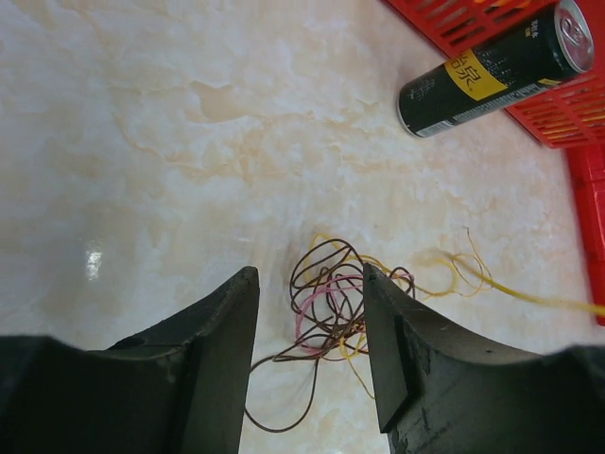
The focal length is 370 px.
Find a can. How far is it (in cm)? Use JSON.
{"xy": [544, 51], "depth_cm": 25.0}
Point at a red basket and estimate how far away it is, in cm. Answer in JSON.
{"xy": [563, 117], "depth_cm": 44.9}
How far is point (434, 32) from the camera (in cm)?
38.0
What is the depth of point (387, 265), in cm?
33.9
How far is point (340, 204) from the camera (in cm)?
31.4
